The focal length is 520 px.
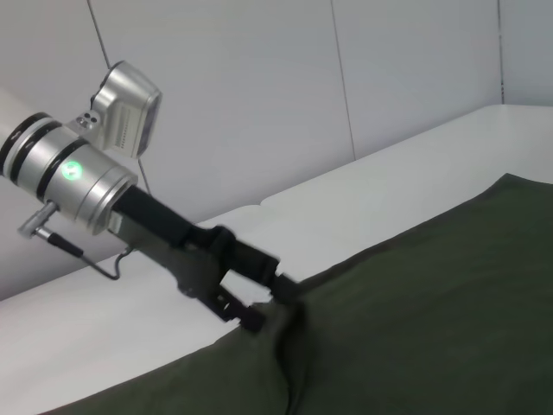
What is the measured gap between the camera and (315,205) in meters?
0.797

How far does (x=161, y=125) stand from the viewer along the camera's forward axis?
2.574 ft

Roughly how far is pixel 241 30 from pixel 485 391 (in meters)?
0.626

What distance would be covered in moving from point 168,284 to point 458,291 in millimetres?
343

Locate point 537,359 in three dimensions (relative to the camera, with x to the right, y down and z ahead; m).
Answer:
(0.194, 0.114, 0.401)

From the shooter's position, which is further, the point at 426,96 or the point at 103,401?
the point at 426,96

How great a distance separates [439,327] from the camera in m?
0.461

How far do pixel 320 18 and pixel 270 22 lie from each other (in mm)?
93

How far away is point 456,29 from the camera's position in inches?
39.91

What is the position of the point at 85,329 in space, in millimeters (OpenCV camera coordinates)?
(-218, 134, 588)

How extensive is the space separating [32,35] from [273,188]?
42.6 centimetres

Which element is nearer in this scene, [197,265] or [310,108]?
[197,265]

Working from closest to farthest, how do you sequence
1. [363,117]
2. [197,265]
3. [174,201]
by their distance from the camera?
[197,265] → [174,201] → [363,117]

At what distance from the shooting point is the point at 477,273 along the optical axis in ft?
1.729

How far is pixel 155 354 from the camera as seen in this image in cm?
51.1

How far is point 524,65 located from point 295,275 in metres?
0.729

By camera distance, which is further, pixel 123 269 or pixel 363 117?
pixel 363 117

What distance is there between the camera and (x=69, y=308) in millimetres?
646

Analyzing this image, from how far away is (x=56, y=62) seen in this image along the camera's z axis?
2.293ft

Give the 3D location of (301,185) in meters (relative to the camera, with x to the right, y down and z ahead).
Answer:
(0.036, -0.041, 0.897)

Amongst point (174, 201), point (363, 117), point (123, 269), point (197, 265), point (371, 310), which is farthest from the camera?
point (363, 117)

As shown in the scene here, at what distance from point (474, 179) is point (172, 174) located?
1.481 ft

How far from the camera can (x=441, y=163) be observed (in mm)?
854
